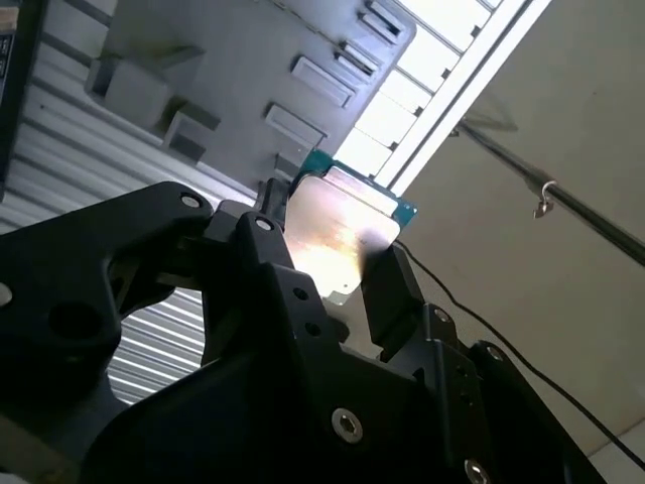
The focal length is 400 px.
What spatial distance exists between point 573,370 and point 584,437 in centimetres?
59.8

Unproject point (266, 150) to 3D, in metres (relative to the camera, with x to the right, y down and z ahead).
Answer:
(-0.053, -0.087, 0.383)

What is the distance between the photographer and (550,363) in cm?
176.8

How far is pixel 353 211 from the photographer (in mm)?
141

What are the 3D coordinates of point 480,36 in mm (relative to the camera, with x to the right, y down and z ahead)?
(139, -180, 347)

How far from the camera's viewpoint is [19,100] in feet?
1.11

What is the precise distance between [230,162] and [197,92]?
0.228 ft

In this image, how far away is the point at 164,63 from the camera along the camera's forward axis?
257 mm

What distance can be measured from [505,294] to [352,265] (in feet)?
5.17

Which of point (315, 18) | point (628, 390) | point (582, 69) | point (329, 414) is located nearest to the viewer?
point (329, 414)

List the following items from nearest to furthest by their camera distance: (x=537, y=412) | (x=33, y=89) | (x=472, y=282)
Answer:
1. (x=537, y=412)
2. (x=33, y=89)
3. (x=472, y=282)

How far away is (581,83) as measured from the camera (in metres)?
1.18

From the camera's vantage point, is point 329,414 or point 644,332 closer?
point 329,414

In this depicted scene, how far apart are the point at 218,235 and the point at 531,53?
1.31 metres

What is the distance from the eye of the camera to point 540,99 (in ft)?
3.92

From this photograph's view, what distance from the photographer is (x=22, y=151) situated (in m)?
0.38

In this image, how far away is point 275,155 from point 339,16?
5.21 inches

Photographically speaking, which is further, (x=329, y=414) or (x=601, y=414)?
(x=601, y=414)

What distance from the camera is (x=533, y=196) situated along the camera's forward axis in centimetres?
133.1

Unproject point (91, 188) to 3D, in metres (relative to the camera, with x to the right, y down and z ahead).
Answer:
(-0.233, -0.054, 0.400)

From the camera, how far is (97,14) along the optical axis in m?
0.32

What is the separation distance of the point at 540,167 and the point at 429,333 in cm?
141.7
